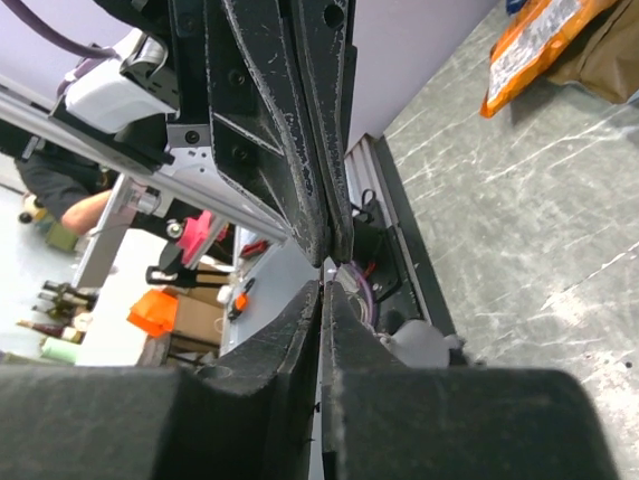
Query: What distance is the surface at <179, 82> from the camera at? (in m)
Result: 0.181 meters.
Query: the surface at <595, 312> vs the surface at <555, 105>, which is further away
Result: The surface at <555, 105>.
Query: closest to cam between the surface at <129, 29> and the surface at <564, 459>?
Result: The surface at <564, 459>.
Query: how far away is the surface at <564, 459> from the surface at <129, 29>
(in m)
Result: 0.820 meters.
Query: From this vantage point, how far off is the surface at <302, 375>? (in m)
Result: 0.089 meters.
